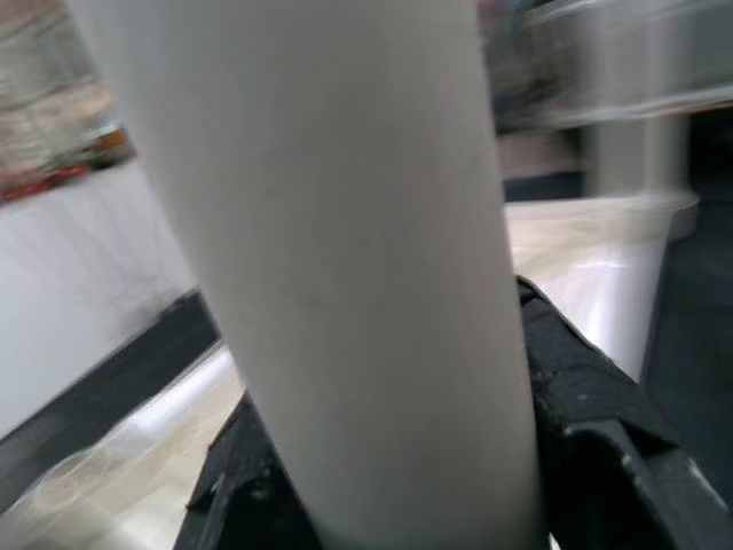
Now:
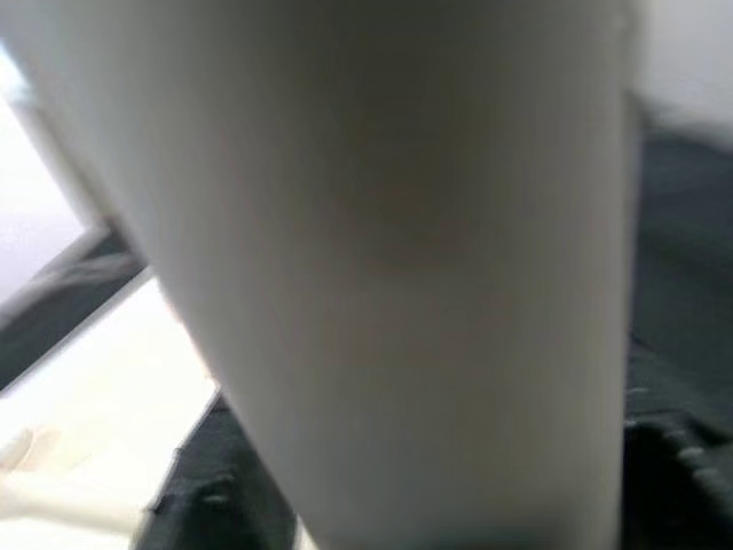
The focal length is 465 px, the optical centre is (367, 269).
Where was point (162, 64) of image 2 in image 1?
out of view
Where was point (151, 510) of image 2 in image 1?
on the gripper
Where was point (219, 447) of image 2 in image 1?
on the gripper
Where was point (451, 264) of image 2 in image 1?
out of view
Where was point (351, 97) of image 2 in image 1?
out of view
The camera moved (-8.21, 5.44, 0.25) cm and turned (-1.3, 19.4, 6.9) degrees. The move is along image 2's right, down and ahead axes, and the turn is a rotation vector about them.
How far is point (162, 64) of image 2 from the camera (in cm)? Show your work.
In image 1: out of view, so can't triangulate
Depth ≈ 4.1 cm
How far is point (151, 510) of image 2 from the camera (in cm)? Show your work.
In image 1: it moves with the camera, so can't triangulate
Depth ≈ 6.0 cm
